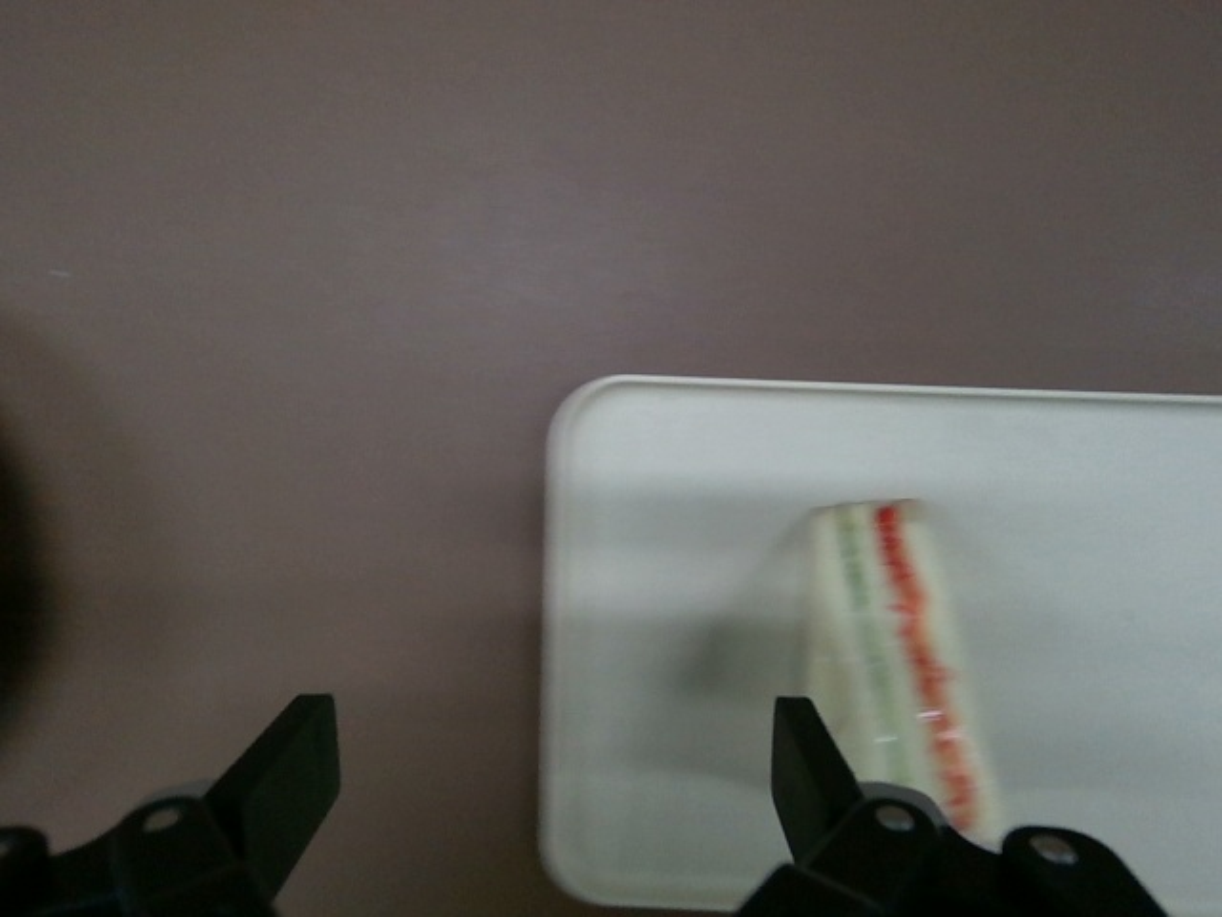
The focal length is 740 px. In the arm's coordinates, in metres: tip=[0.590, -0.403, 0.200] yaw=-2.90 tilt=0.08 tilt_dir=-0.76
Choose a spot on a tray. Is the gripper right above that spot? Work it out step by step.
Tray: at (650, 575)
Where the gripper would land: (606, 538)
Gap right in the picture ≈ 0.020 m
Gap up in the picture ≈ -0.018 m
Picture right, in the arm's axes = (cos(yaw), sin(yaw)) = (cos(-2.90), sin(-2.90)) = (-0.971, -0.239)
Picture up, in the arm's axes = (-sin(yaw), cos(yaw)) = (0.239, -0.971)
Move = gap right × picture right + gap up × picture up = 0.020 × (-0.971, -0.239) + (-0.018) × (0.239, -0.971) = (-0.024, 0.013) m
Goal = tip + move = (0.590, -0.403) + (-0.024, 0.013) = (0.566, -0.390) m
Distance to move = √((-0.024)² + 0.013²) = 0.027 m
Lined up (within 0.02 m)? 0.027 ≥ 0.02, so no
